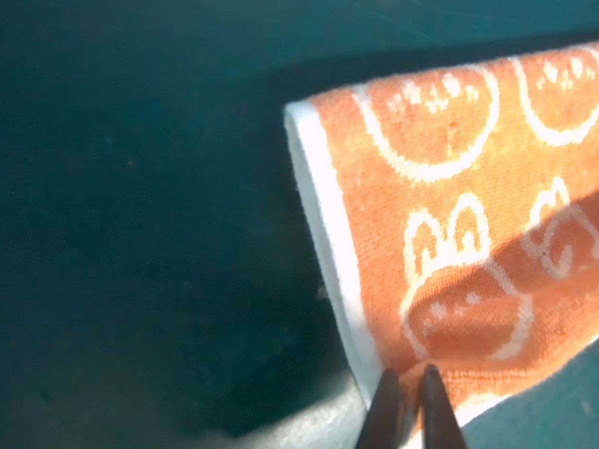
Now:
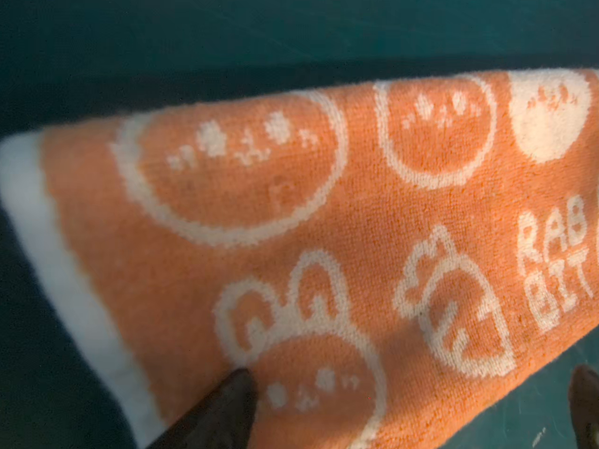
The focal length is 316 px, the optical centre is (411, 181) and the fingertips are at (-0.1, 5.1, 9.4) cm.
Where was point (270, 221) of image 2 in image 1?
[444, 162]
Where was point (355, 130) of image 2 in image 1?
[503, 89]
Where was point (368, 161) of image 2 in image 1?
[512, 117]
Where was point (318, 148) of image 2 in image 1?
[478, 102]
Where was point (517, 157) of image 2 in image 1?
out of view
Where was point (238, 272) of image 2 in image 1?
[419, 204]
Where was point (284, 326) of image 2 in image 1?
[444, 257]
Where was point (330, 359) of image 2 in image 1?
[475, 285]
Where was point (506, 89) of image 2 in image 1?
out of view
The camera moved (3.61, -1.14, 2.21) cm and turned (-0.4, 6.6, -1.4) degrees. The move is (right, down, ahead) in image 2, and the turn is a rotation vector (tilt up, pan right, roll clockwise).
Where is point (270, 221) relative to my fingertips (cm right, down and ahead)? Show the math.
In image 1: (444, 162)
Lens distortion: small
Corrected for the turn = (444, 162) rotated by (0.4, -6.6, 1.4) degrees = (408, 160)
Disparity in x = 408 - 270 = 138 px
Pixels from centre = 408 - 411 = -3 px
Depth = (focal length * move right - pixels from centre * move ahead) / disparity = (316 * 3.61 - (-3) * 2.21) / 138 = (1140.76 - (-6.63)) / 138 = 1147.39 / 138 = 8.3 cm
Right of the camera = (x - centre x) * depth / focal length = (270 - 411) * 8.3 / 316 = -3.7 cm
Down from the camera = (y - centre y) * depth / focal length = (221 - 181) * 8.3 / 316 = 1.1 cm
From the fingertips = (right, down, depth) - fingertips = (-3.7, 1.1, 8.3) - (-0.1, 5.1, 9.4) = (-3.6, -4.0, -1.1) cm
Between the fingers? no
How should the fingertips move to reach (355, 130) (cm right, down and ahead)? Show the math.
In image 1: (503, 89)
Lens distortion: small
Corrected for the turn = (503, 89) rotated by (0.4, -6.6, 1.4) degrees = (467, 91)
Disparity in x = 467 - 355 = 112 px
Pixels from centre = 467 - 411 = 56 px
Depth = (focal length * move right - pixels from centre * move ahead) / disparity = (316 * 3.61 - 56 * 2.21) / 112 = (1140.76 - 123.76) / 112 = 1017 / 112 = 9.1 cm
Right of the camera = (x - centre x) * depth / focal length = (355 - 411) * 9.1 / 316 = -1.6 cm
Down from the camera = (y - centre y) * depth / focal length = (130 - 181) * 9.1 / 316 = -1.5 cm
From the fingertips = (right, down, depth) - fingertips = (-1.6, -1.5, 9.1) - (-0.1, 5.1, 9.4) = (-1.5, -6.6, -0.3) cm
Between the fingers? no
